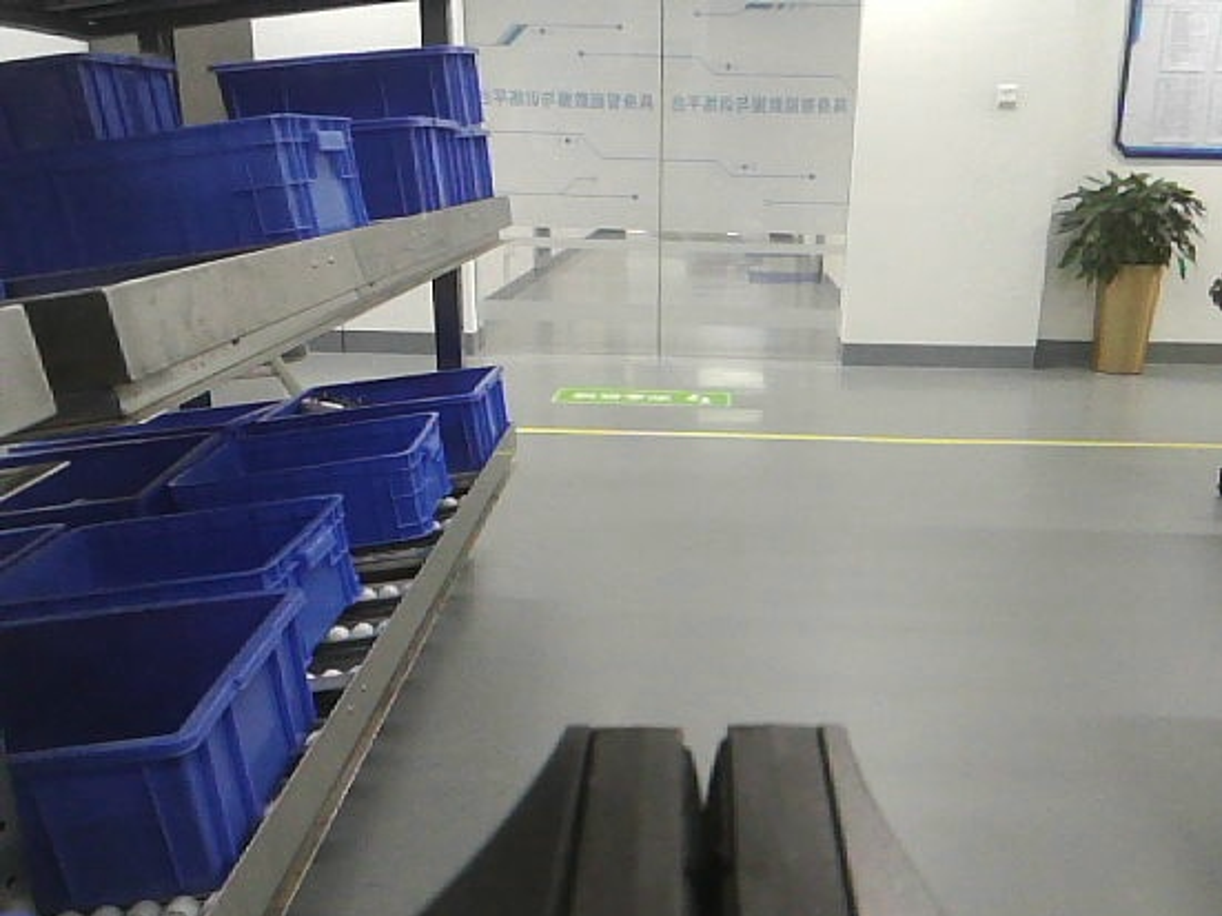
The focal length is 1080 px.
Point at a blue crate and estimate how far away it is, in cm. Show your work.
Position in the image: (387, 471)
Endpoints: (171, 490), (448, 478)
Span in the image = √((448 − 171)² + (490 − 478)²) = 277 px
Physical span ≈ 48.8 cm
Depth = focal length × physical span / span in the image = 1080 × 48.8 / 277 = 190.3 cm
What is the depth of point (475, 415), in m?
2.315
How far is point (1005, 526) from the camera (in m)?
3.088
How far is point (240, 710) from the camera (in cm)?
108.8
